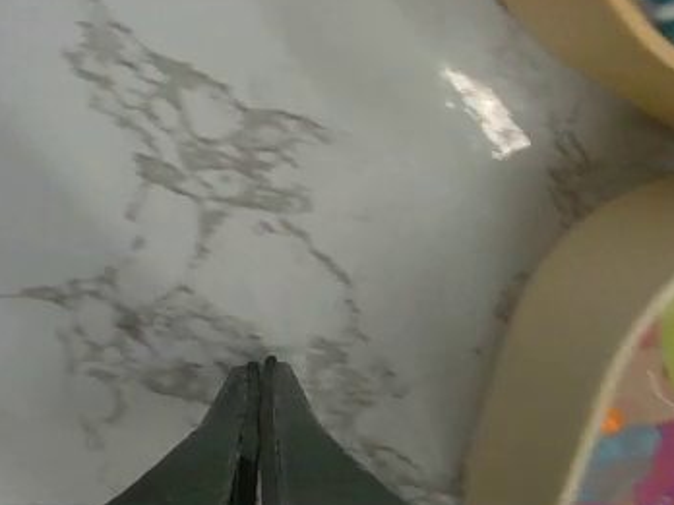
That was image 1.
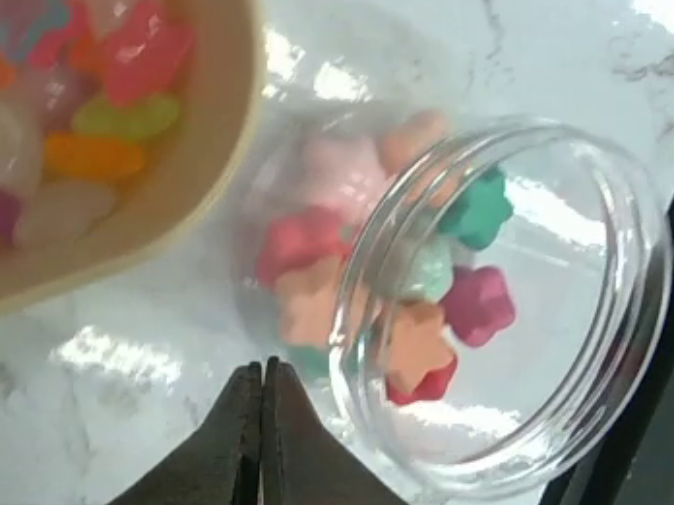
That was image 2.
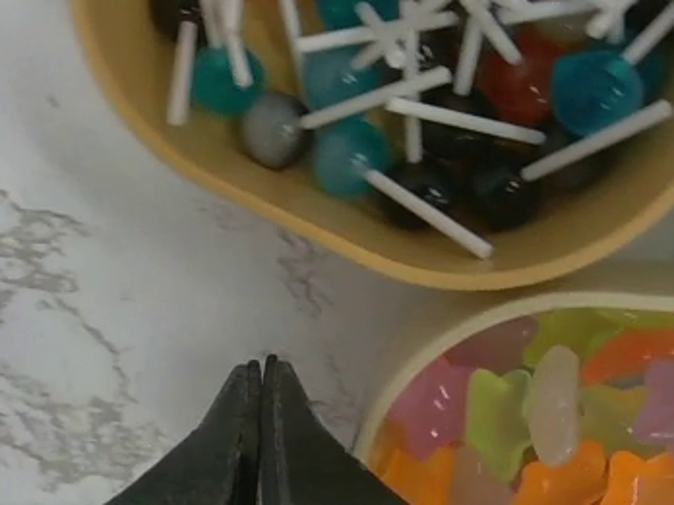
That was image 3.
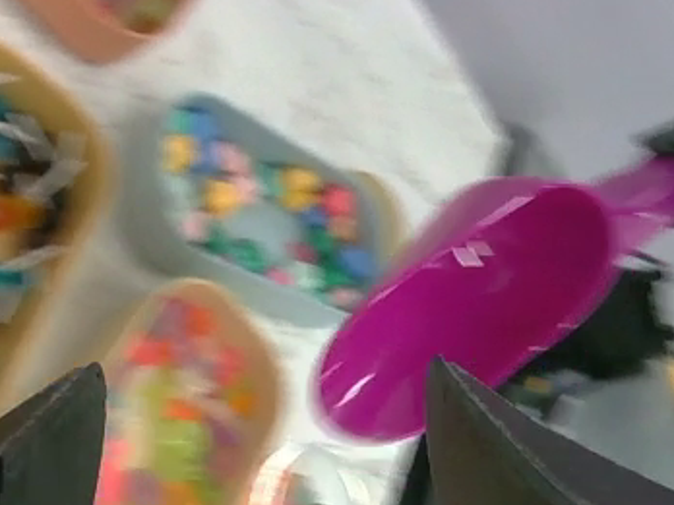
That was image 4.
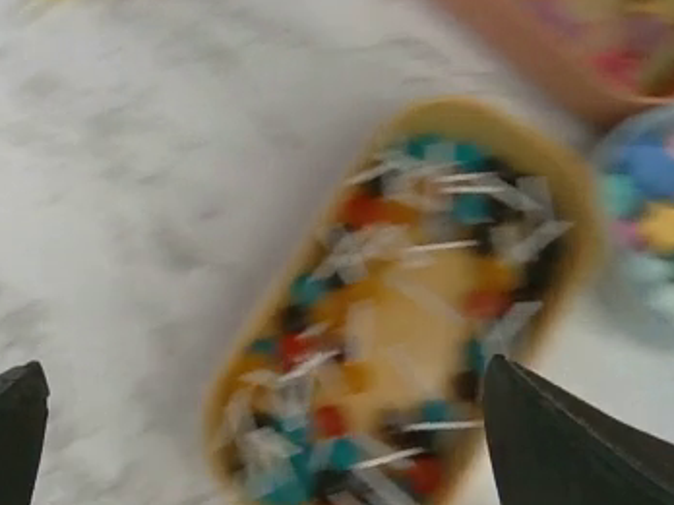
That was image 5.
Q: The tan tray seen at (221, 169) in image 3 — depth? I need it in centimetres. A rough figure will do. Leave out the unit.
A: 12
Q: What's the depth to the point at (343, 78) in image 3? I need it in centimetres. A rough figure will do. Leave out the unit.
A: 14
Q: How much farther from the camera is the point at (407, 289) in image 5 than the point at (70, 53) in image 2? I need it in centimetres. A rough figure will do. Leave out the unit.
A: 19
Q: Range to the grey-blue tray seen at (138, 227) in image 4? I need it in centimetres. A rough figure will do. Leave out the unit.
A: 40
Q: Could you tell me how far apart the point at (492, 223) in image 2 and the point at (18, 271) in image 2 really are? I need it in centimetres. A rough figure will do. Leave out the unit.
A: 13
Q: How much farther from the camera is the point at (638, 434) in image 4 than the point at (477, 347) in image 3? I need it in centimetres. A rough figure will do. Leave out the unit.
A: 76
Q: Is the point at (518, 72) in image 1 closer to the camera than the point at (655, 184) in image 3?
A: No
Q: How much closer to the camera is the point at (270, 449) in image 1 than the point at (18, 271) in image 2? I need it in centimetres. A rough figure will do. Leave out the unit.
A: 4
